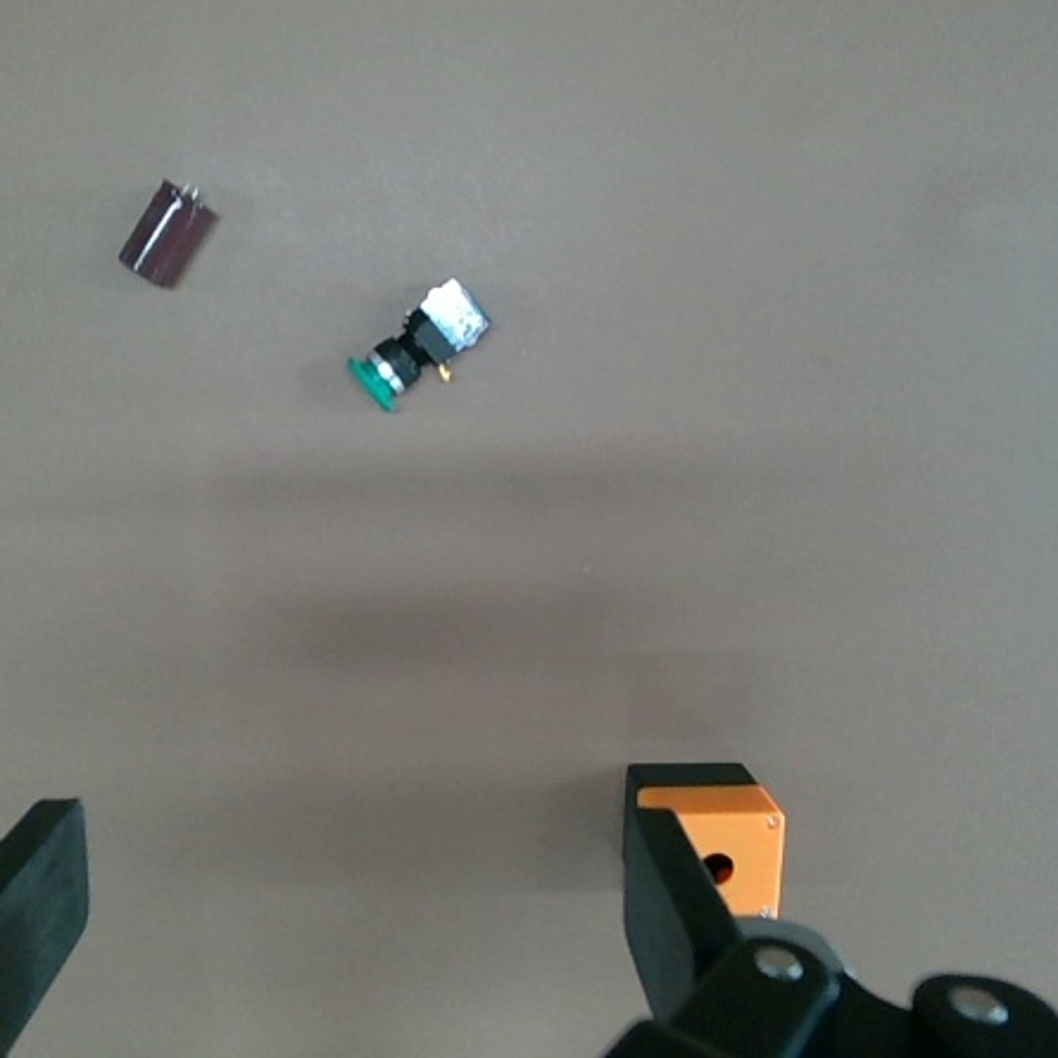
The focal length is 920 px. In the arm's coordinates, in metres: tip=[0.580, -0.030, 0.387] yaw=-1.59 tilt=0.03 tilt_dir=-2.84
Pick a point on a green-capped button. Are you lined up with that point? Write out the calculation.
Green-capped button: pixel (419, 348)
Going straight down, the gripper lands at: (393, 496)
Offset right in the picture ≈ 0.015 m
Offset up in the picture ≈ 0.086 m
Picture right, in the arm's axes = (cos(yaw), sin(yaw)) = (cos(-1.59), sin(-1.59)) = (-0.019, -1.000)
Picture up, in the arm's axes = (-sin(yaw), cos(yaw)) = (1.000, -0.019)
Move = offset right × picture right + offset up × picture up = 0.015 × (-0.019, -1.000) + 0.086 × (1.000, -0.019) = (0.086, -0.017) m
Goal = tip + move = (0.580, -0.030) + (0.086, -0.017) = (0.666, -0.047) m
Distance to move = √(0.086² + (-0.017)²) = 0.088 m
Lined up (within 0.02 m)? 0.088 ≥ 0.02, so no
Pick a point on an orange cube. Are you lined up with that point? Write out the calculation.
Orange cube: pixel (716, 835)
Going straight down, the gripper lands at: (393, 496)
Offset right in the picture ≈ 0.185 m
Offset up in the picture ≈ -0.193 m
Picture right, in the arm's axes = (cos(yaw), sin(yaw)) = (cos(-1.59), sin(-1.59)) = (-0.019, -1.000)
Picture up, in the arm's axes = (-sin(yaw), cos(yaw)) = (1.000, -0.019)
Move = offset right × picture right + offset up × picture up = 0.185 × (-0.019, -1.000) + (-0.193) × (1.000, -0.019) = (-0.197, -0.181) m
Goal = tip + move = (0.580, -0.030) + (-0.197, -0.181) = (0.383, -0.211) m
Distance to move = √((-0.197)² + (-0.181)²) = 0.268 m
Lined up (within 0.02 m)? 0.268 ≥ 0.02, so no
